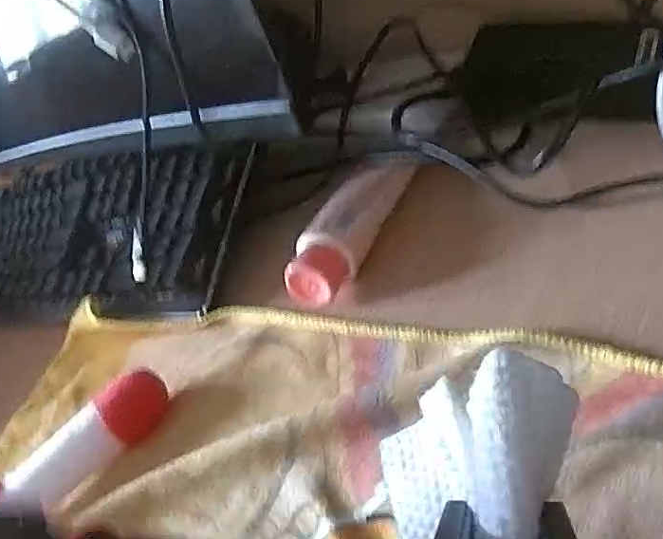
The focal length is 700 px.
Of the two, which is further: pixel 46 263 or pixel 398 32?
pixel 46 263

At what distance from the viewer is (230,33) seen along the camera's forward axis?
0.992 feet

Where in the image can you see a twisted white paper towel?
[510, 444]

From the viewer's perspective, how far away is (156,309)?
41.3cm

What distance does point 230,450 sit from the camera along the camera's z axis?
0.314m

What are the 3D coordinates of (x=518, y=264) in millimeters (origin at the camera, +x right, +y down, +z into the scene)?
(85, -3, 317)

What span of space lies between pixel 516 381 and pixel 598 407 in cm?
12.8

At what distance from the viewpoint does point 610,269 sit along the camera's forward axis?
0.940 feet

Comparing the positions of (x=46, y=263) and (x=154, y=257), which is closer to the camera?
(x=154, y=257)

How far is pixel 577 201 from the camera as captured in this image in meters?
0.325

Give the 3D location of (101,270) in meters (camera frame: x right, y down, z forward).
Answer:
(-0.154, -0.002, 0.455)

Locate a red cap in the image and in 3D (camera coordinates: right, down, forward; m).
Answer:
[134, 402], at (-0.103, 0.065, 0.353)

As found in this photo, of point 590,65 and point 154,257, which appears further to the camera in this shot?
point 154,257

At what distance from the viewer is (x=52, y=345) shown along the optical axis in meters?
0.487

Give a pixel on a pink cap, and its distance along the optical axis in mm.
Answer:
(317, 276), 344 mm

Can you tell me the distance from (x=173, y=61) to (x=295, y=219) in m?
0.135

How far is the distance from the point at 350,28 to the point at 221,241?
16.7 centimetres

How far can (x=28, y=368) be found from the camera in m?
0.484

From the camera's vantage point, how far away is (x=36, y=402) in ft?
1.451

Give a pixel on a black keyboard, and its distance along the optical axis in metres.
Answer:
(98, 231), 0.476 metres

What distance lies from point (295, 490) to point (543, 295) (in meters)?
0.134
